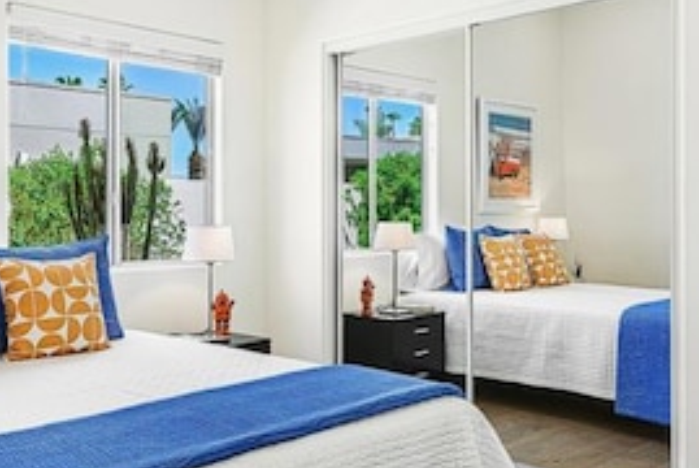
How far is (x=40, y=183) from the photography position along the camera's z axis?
409 centimetres

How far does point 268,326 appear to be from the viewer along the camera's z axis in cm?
509

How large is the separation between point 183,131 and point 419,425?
9.05 feet

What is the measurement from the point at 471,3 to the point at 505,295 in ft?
4.62

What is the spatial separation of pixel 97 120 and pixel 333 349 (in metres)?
1.82

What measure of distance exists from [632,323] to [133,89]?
2766 mm

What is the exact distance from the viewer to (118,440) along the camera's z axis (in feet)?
6.73

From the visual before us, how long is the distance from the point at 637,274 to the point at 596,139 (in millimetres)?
613

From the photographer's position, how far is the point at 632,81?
359 cm

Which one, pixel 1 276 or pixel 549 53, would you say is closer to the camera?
pixel 1 276

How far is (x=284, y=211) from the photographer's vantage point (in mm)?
4971

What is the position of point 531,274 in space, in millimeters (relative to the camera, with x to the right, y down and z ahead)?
(849, 187, 4028)

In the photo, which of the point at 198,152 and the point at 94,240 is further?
the point at 198,152

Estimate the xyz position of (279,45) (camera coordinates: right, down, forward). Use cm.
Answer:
(-43, -113, 500)

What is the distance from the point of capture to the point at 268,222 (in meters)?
5.06

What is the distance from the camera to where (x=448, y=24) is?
4.16 metres

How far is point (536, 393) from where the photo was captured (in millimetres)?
4047

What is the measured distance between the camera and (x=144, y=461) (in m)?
1.89

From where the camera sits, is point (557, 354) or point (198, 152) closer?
point (557, 354)

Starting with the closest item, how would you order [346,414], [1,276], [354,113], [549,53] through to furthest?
[346,414] < [1,276] < [549,53] < [354,113]

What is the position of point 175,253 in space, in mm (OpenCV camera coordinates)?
(-985, 108, 4664)

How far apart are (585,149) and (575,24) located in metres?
0.55

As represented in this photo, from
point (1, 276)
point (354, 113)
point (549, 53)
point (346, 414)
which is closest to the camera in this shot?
point (346, 414)
